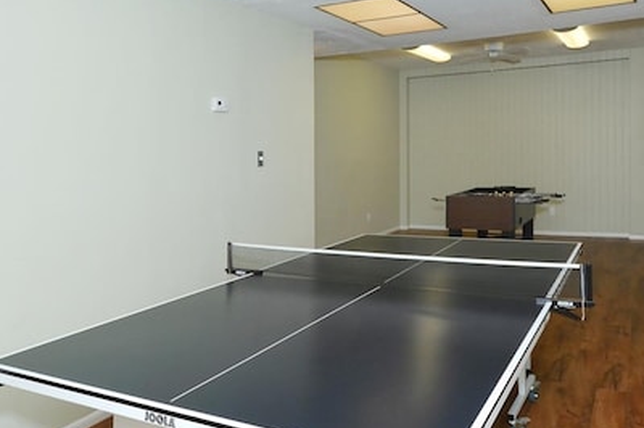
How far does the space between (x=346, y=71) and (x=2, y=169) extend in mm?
5673

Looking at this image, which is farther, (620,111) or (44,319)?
(620,111)

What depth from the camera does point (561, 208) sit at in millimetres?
8610

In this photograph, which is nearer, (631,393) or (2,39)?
(2,39)

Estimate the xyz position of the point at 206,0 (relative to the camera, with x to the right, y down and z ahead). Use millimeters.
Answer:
(-736, -1376, 3660)

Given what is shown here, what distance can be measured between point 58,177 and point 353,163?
5499mm

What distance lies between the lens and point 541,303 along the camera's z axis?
224cm

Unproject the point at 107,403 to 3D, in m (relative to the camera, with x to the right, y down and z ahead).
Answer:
(-0.56, 0.49, 1.59)

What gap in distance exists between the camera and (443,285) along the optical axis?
267 cm

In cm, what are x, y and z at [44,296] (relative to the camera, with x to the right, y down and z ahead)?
(-132, 39, 286)

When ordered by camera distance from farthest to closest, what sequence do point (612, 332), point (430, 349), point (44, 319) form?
1. point (612, 332)
2. point (44, 319)
3. point (430, 349)

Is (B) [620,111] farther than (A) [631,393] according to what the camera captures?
Yes

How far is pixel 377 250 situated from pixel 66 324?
1.78 m

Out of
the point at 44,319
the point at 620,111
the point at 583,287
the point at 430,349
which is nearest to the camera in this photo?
the point at 430,349

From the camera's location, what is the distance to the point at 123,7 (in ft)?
10.3

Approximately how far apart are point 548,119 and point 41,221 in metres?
7.62

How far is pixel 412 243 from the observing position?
3.97 m

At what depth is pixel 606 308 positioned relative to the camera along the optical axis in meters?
4.78

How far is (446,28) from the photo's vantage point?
15.2 ft

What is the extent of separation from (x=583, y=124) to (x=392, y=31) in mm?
4835

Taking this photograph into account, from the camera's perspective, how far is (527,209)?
265 inches

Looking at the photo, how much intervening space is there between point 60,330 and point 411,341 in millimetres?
1900

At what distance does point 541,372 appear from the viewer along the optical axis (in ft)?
11.6
